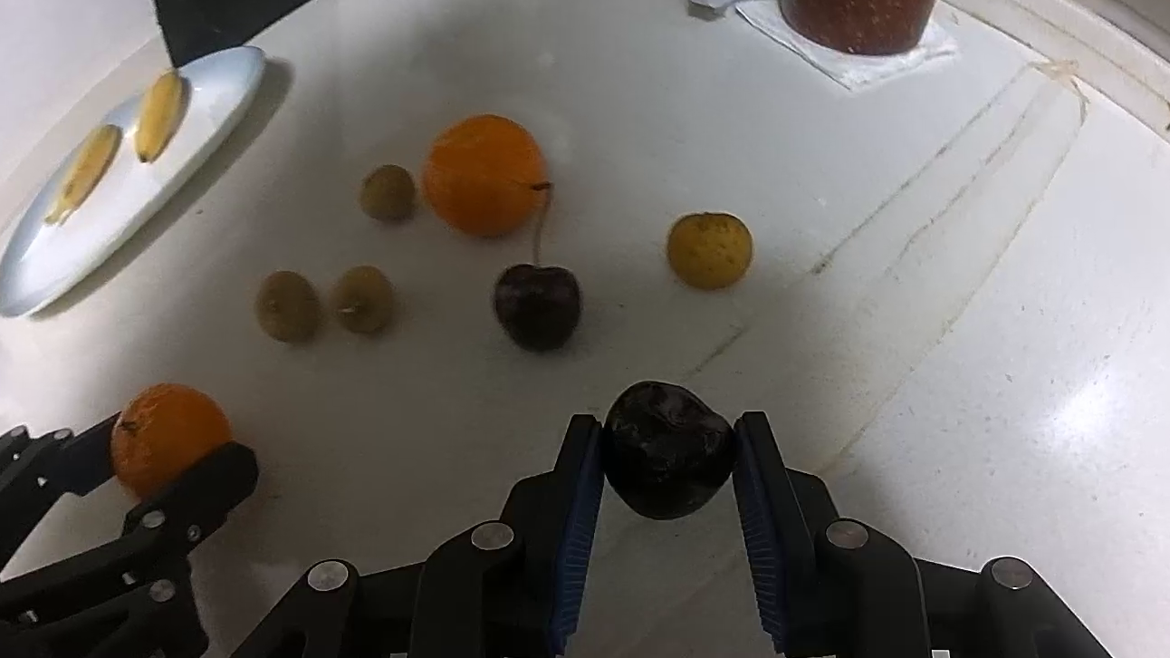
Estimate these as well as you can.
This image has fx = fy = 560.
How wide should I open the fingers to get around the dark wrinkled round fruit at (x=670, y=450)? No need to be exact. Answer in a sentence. That'd be about 29 mm.
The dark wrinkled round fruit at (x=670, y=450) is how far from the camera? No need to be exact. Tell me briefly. 111 mm or so.
